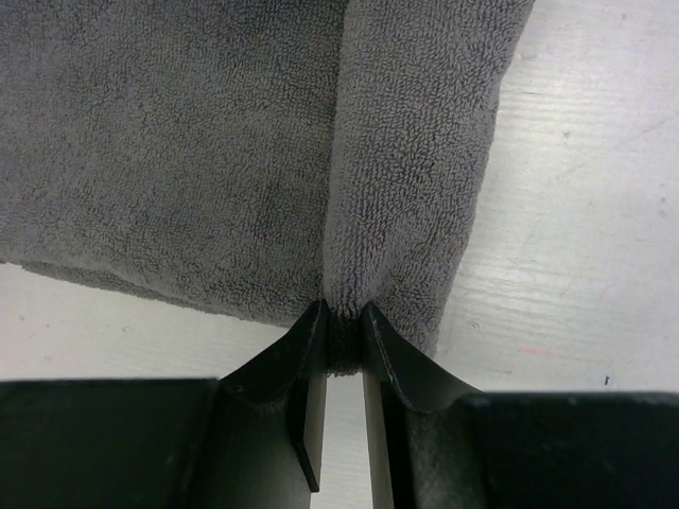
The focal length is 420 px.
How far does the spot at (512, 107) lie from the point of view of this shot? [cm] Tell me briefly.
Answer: The spot at (512, 107) sits 15.6 centimetres from the camera.
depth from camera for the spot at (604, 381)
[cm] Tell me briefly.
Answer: From the lens, the spot at (604, 381) is about 17.7 centimetres away.
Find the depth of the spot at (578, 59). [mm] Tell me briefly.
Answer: The distance from the camera to the spot at (578, 59) is 150 millimetres.
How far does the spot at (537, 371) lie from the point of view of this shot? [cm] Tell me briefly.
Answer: The distance from the camera to the spot at (537, 371) is 18.0 centimetres.
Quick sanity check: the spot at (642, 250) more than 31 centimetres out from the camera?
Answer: No
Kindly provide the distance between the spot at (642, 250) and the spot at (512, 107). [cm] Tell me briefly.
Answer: A string stretched from the spot at (642, 250) to the spot at (512, 107) would measure 7.7 centimetres.
